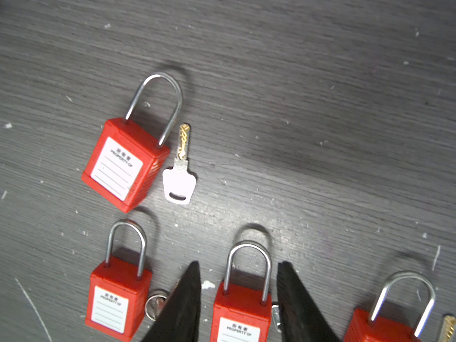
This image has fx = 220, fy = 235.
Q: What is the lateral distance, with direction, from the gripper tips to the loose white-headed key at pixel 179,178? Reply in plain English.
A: The arm's lateral step to align the jaws with the loose white-headed key at pixel 179,178 is 1.7 in left.
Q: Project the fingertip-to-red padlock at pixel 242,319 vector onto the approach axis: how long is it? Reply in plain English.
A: The axial distance from the jaws to the red padlock at pixel 242,319 is 0.8 in.
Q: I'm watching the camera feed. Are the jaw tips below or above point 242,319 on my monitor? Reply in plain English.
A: In the shot, the jaw tips are above point 242,319.
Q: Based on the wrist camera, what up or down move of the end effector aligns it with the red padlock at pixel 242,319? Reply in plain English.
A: In the tool frame, the up-or-down offset from the tool line to the red padlock at pixel 242,319 is 2.9 in down.
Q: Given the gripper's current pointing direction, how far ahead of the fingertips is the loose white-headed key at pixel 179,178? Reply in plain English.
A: The approach-axis offset between the TCP and the loose white-headed key at pixel 179,178 is 2.7 in.
